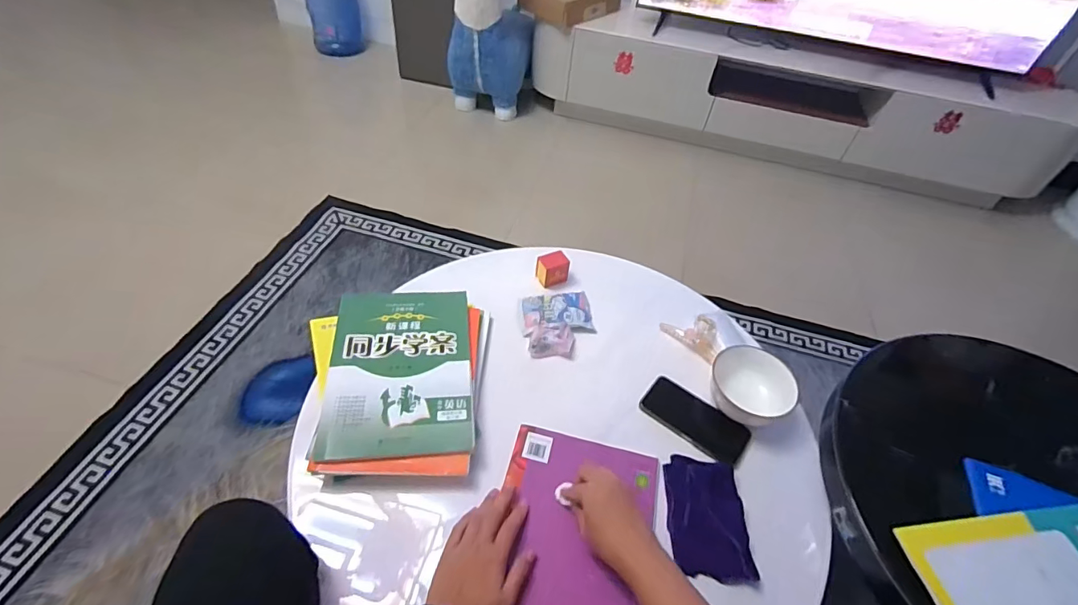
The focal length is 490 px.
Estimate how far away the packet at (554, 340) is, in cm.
84.0
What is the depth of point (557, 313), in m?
0.878
